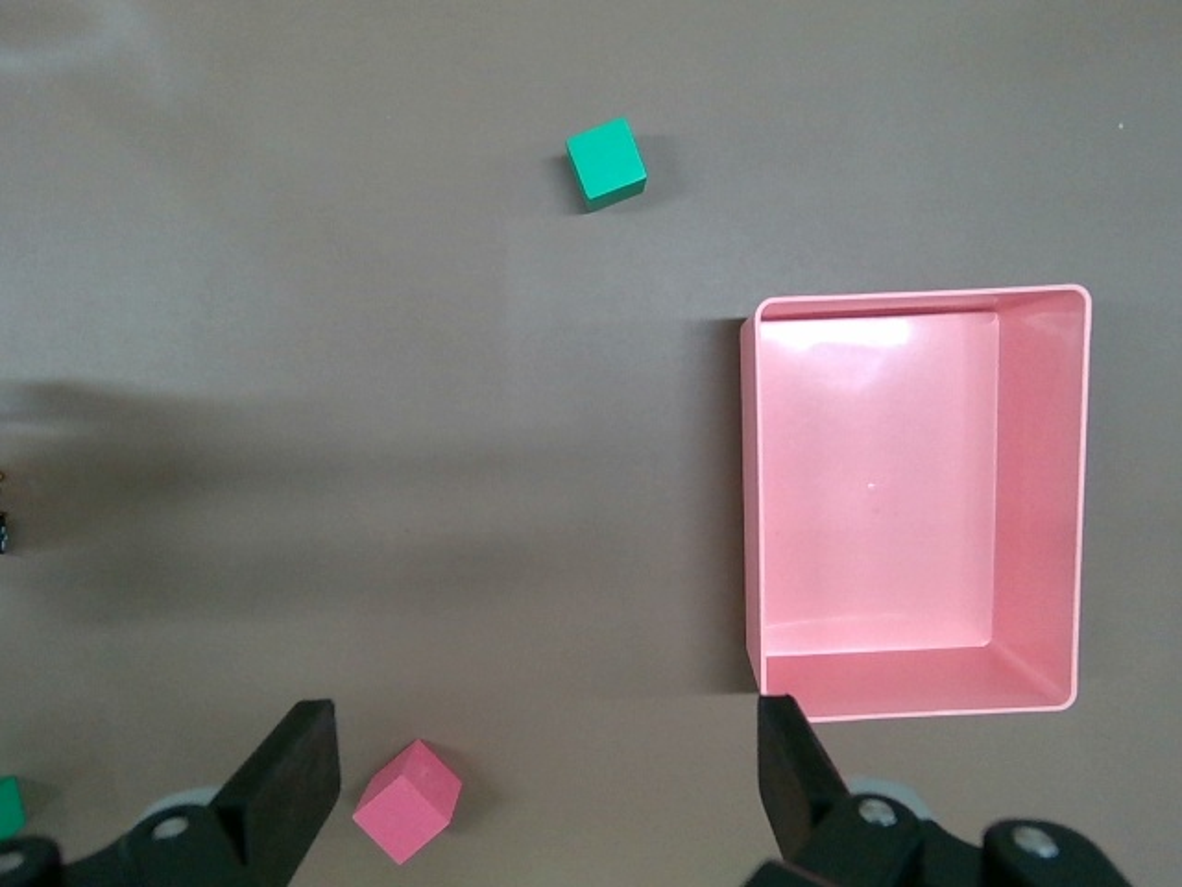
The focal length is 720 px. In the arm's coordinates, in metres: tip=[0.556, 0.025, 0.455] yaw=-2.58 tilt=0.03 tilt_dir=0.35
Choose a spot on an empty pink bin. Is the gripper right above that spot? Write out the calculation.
Empty pink bin: at (750, 499)
Going straight down, the gripper lands at: (593, 456)
Offset right in the image ~ 0.129 m
Offset up in the image ~ -0.033 m
Image right, in the arm's axes = (cos(yaw), sin(yaw)) = (cos(-2.58), sin(-2.58)) = (-0.846, -0.533)
Image up, in the arm's axes = (-sin(yaw), cos(yaw)) = (0.533, -0.846)
Move = offset right * image right + offset up * image up = 0.129 * (-0.846, -0.533) + (-0.033) * (0.533, -0.846) = (-0.127, -0.041) m
Target = tip + move = (0.556, 0.025) + (-0.127, -0.041) = (0.429, -0.016) m
Distance to move = sqrt((-0.127)**2 + (-0.041)**2) = 0.133 m
Lined up (within 0.02 m)? 0.133 >= 0.02, so no
